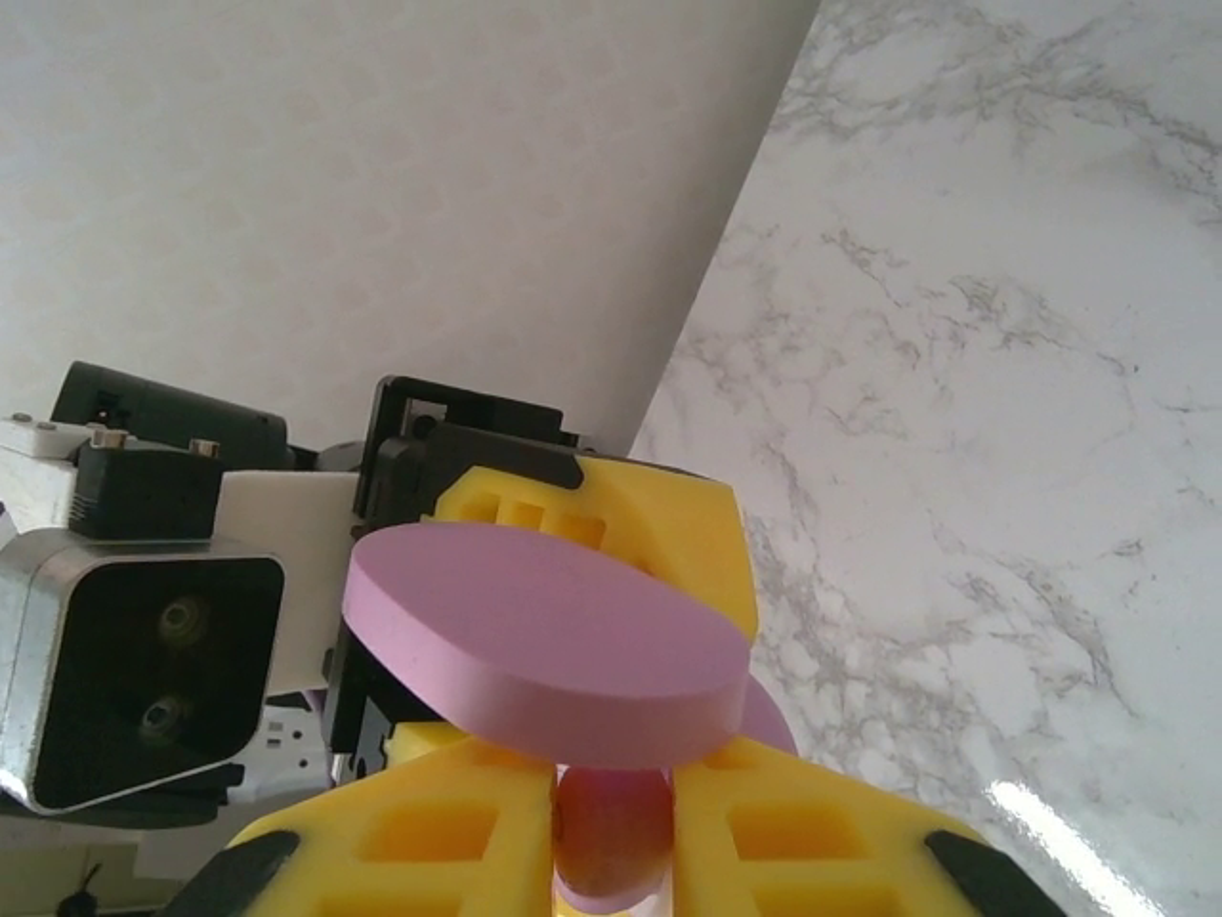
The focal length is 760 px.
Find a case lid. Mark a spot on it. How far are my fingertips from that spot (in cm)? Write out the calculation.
Where the fingertips would meet: pixel (614, 750), depth: about 9.3 cm
Case lid: pixel (545, 640), depth: about 8.0 cm
Forward = object depth - fingertip depth = 8.0 - 9.3 = -1.3 cm
Right of the fingertips: about -0.7 cm
Down from the fingertips: about -1.7 cm
Straight-line distance = sqrt(forward^2 + right^2 + down^2) = sqrt((-1.3)^2 + (-0.7)^2 + (-1.7)^2) = 2.3 cm
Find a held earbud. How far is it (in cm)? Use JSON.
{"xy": [611, 837], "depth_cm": 8.5}
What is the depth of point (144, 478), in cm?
13.3
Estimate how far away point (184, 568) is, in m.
0.130
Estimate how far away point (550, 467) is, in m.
0.131
